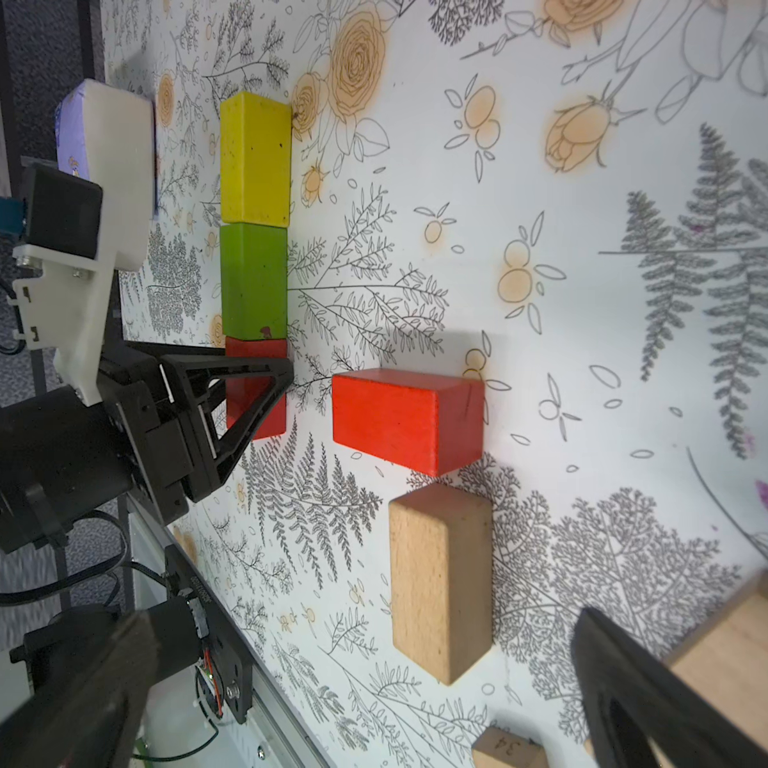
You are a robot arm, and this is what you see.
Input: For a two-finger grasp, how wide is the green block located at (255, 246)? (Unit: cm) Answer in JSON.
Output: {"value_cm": 3.8}
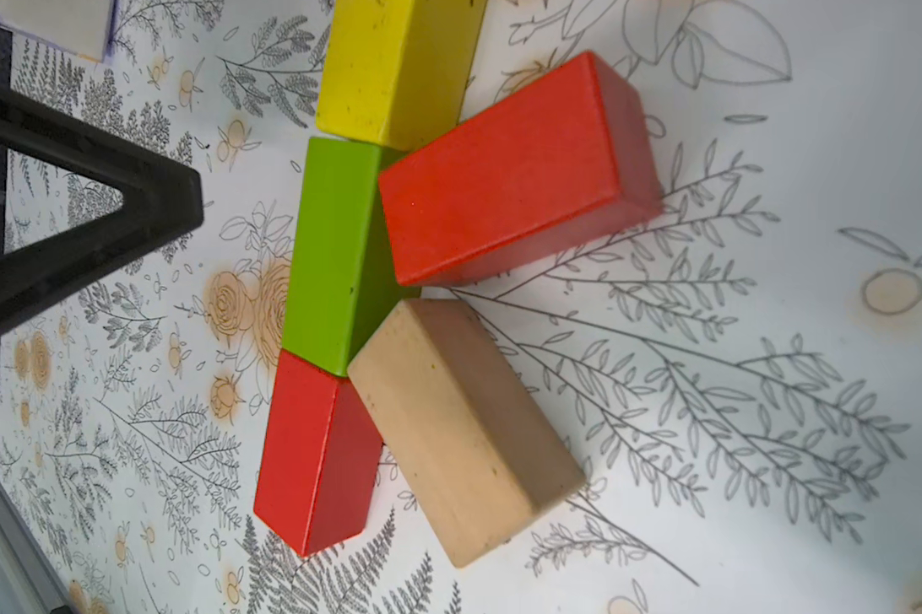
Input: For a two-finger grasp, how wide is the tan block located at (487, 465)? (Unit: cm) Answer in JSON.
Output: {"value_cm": 3.8}
